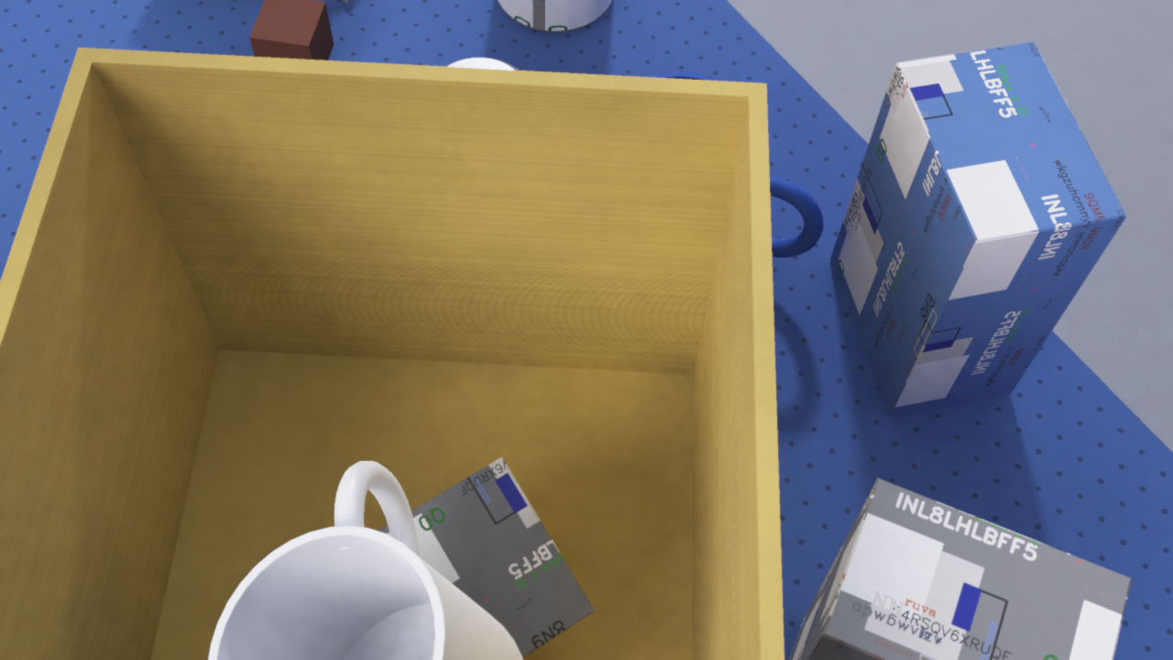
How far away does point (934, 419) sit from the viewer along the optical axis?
66.3cm

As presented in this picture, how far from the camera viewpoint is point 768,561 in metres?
0.389

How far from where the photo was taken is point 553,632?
513 millimetres

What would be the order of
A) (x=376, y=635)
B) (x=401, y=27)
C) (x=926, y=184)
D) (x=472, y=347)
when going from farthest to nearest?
(x=401, y=27), (x=472, y=347), (x=926, y=184), (x=376, y=635)

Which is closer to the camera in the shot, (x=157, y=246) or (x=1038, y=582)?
(x=1038, y=582)

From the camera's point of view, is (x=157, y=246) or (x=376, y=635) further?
(x=157, y=246)

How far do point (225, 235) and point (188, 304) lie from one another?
54 millimetres

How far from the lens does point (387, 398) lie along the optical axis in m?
0.658

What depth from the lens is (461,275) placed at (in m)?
0.598

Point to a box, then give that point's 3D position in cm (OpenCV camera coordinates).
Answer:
[969, 226], at (15.7, -4.2, 53.1)

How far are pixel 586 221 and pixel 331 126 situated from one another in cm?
11.6

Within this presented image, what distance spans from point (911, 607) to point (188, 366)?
1.175 ft

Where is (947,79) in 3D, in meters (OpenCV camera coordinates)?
(0.159, -0.111, 0.570)

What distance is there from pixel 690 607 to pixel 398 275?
20.7 cm

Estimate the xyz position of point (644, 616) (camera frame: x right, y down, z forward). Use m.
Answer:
(0.027, 0.134, 0.603)

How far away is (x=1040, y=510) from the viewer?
2.095 ft

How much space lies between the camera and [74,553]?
492mm

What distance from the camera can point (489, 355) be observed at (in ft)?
2.170
